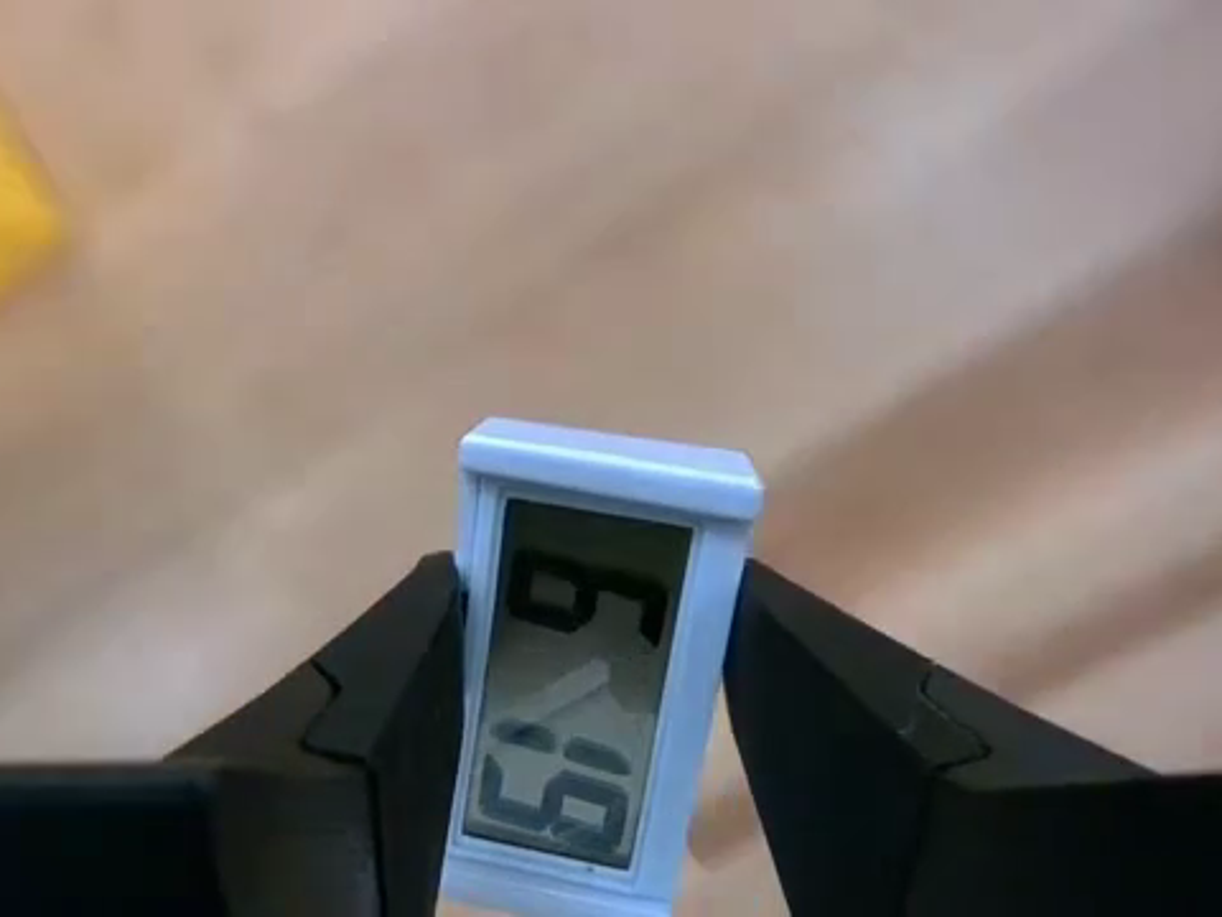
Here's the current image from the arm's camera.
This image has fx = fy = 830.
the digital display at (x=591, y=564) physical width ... 2.1 centimeters
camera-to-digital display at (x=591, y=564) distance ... 9.6 centimeters
